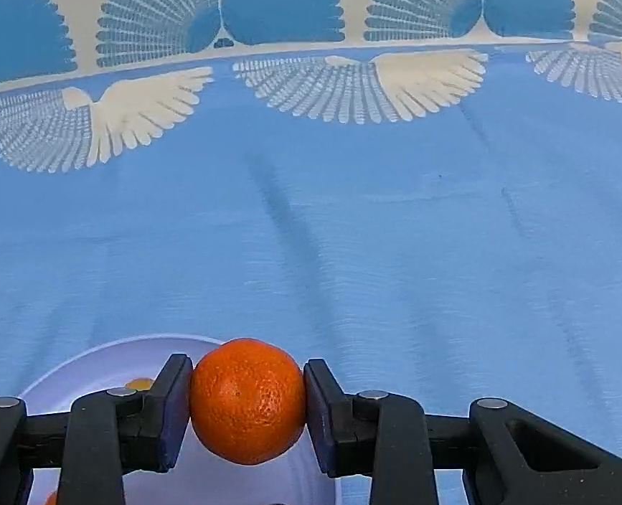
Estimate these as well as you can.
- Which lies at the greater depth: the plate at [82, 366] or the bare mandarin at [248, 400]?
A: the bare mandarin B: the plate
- B
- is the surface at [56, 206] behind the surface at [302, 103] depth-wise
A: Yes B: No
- B
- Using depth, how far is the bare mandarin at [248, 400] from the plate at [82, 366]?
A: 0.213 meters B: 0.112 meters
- A
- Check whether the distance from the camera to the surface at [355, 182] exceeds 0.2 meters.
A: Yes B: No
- A
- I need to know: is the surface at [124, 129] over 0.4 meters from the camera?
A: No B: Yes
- B
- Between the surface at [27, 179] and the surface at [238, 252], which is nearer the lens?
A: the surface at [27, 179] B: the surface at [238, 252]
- B
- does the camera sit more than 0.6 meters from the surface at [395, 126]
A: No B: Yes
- A
